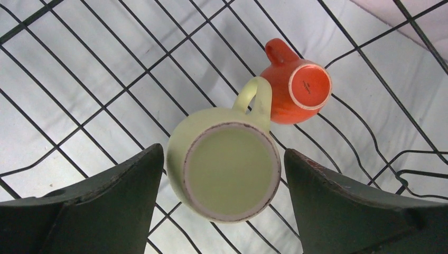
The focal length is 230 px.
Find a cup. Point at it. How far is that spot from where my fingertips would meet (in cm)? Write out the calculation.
Where the fingertips would meet: at (222, 155), depth ≈ 14.9 cm
Cup: at (224, 166), depth ≈ 12.2 cm
Ahead = object depth − fingertip depth = 12.2 − 14.9 = -2.7 cm
Right of the fingertips ≈ 0.1 cm
Down from the fingertips ≈ 0.3 cm
Straight-line distance = √(ahead² + right² + down²) = √((-2.7)² + 0.1² + 0.3²) = 2.7 cm
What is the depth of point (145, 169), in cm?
11.8
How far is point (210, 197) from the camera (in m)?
0.12
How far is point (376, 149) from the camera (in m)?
0.28
